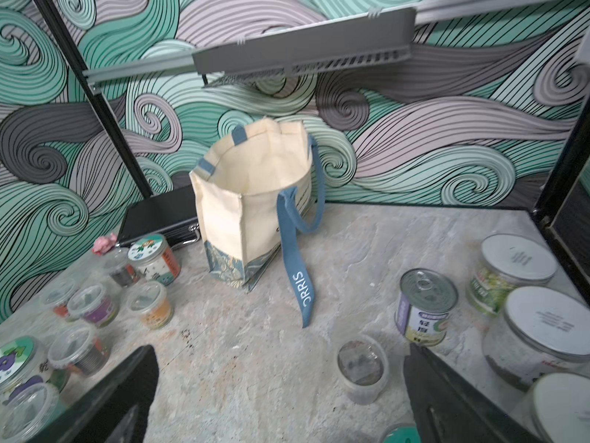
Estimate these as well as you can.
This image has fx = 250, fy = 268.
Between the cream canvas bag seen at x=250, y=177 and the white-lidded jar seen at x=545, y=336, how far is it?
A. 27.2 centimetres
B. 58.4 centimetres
B. 58.4 centimetres

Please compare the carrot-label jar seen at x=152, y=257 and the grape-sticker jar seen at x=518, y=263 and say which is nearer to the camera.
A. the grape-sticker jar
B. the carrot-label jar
A. the grape-sticker jar

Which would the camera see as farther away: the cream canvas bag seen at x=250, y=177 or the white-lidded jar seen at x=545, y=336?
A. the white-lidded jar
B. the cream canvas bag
B. the cream canvas bag

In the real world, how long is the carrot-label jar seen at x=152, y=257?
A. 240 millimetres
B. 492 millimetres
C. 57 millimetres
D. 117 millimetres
D. 117 millimetres

